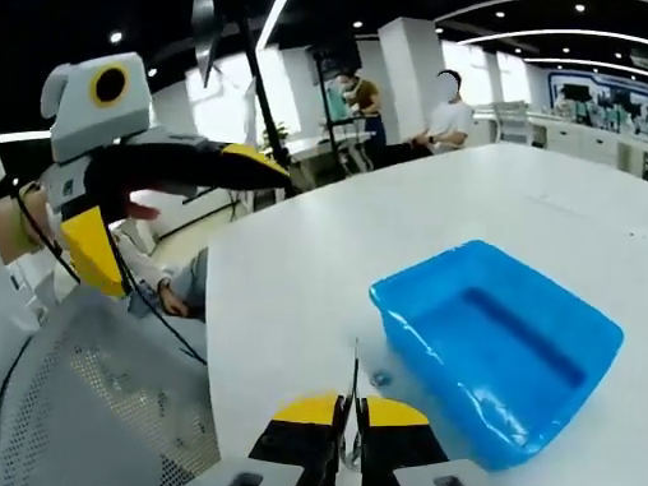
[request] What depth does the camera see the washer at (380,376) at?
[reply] roughly 18.7 centimetres
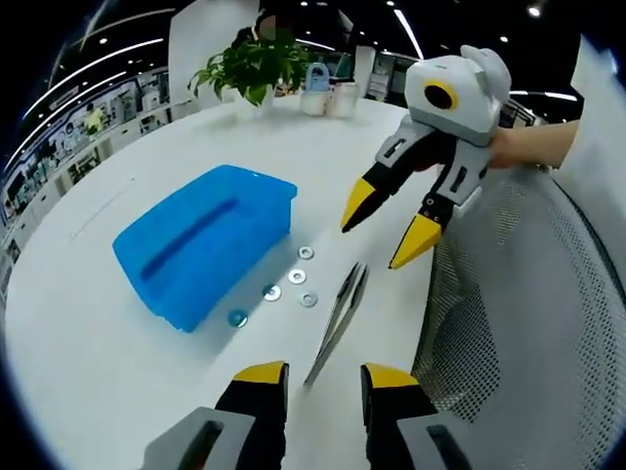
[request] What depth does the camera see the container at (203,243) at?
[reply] roughly 22.0 centimetres
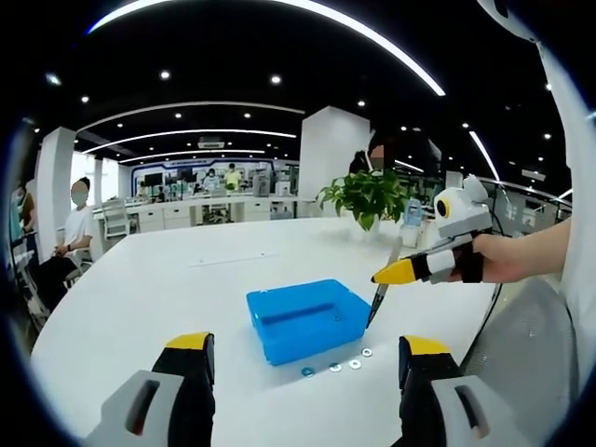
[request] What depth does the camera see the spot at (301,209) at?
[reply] roughly 358.3 centimetres
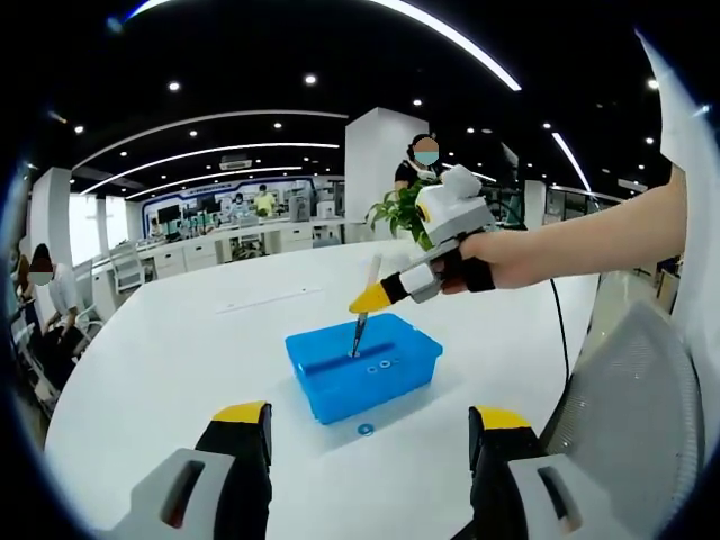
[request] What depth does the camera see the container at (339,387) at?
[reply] roughly 21.2 centimetres
